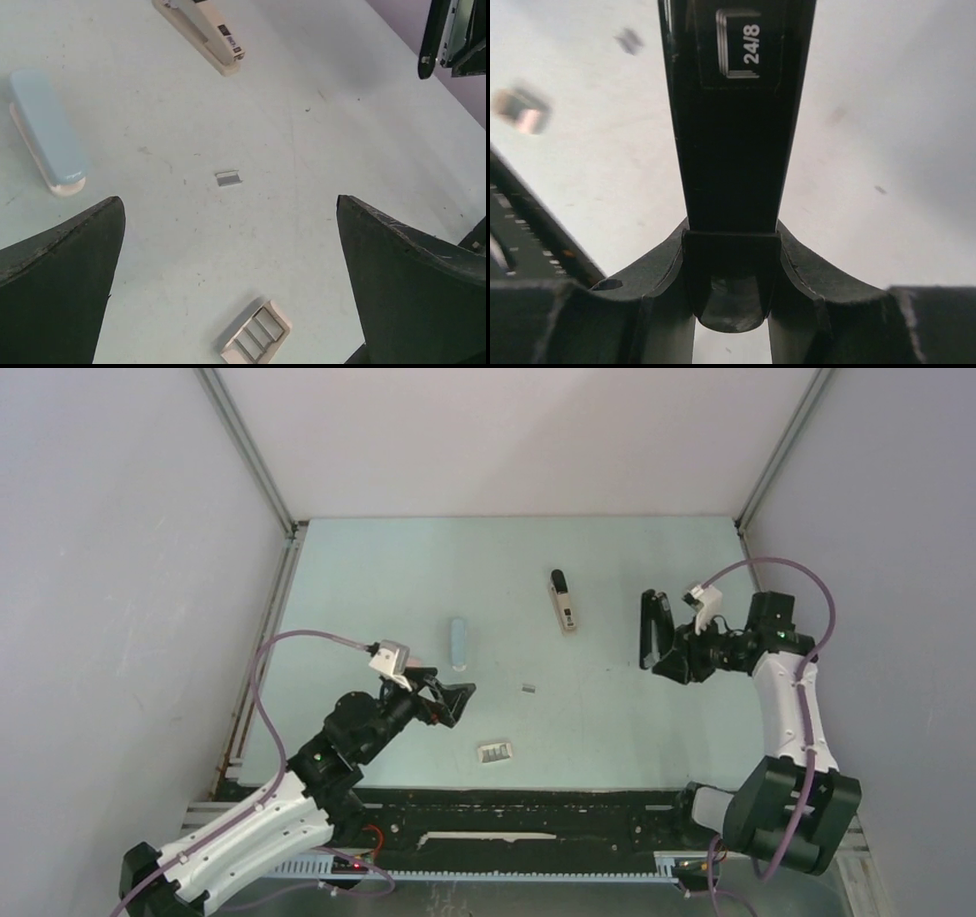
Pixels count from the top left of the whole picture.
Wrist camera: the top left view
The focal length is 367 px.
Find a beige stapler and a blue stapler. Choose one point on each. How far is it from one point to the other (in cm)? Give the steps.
Beige stapler: pixel (201, 19), depth ≈ 45.1 cm
Blue stapler: pixel (47, 141), depth ≈ 28.7 cm
Offset across the image ≈ 19.2 cm
Depth offset = 45.1 - 28.7 = 16.4 cm
Total distance = √(offset across the image² + depth offset²) = √(19.2² + 16.4²) = 25.3 cm
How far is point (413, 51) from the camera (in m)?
0.759
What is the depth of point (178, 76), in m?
0.439
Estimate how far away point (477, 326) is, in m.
0.064
